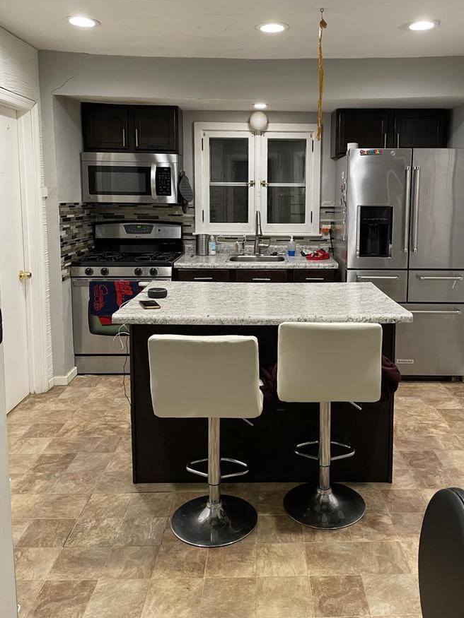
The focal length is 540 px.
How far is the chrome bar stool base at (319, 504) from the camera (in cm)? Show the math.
Edge pixels: (283, 506), (365, 506)
Real size ≈ 38.5 cm
Apparent size = 365 - 283 = 82 px
Depth = focal length * real size / apparent size = 540 * 38.5 / 82 = 253.5 cm
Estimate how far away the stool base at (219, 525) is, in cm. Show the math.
Edge pixels: (170, 521), (257, 521)
Real size ≈ 38.5 cm
Apparent size = 257 - 170 = 87 px
Depth = focal length * real size / apparent size = 540 * 38.5 / 87 = 239.0 cm
